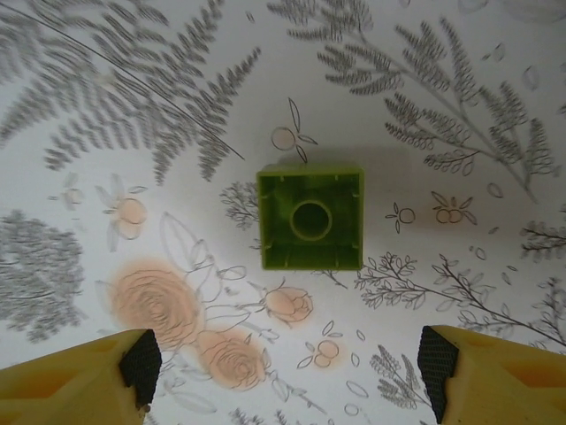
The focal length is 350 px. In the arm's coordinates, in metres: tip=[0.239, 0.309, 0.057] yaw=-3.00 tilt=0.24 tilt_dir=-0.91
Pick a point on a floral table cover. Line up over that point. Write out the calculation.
Floral table cover: at (146, 108)
Where the gripper would land: (301, 277)
Error right in the picture ≈ -0.055 m
Error up in the picture ≈ 0.065 m
Picture right, in the arm's axes = (cos(yaw), sin(yaw)) = (cos(-3.00), sin(-3.00)) = (-0.990, -0.141)
Picture up, in the arm's axes = (-sin(yaw), cos(yaw)) = (0.141, -0.990)
Move = error right × picture right + error up × picture up = -0.055 × (-0.990, -0.141) + 0.065 × (0.141, -0.990) = (0.064, -0.057) m
Goal = tip + move = (0.239, 0.309) + (0.064, -0.057) = (0.303, 0.252) m
Length of the move = √(0.064² + (-0.057)²) = 0.086 m
Lined up before the move (within 0.02 m)? 0.086 ≥ 0.02, so no
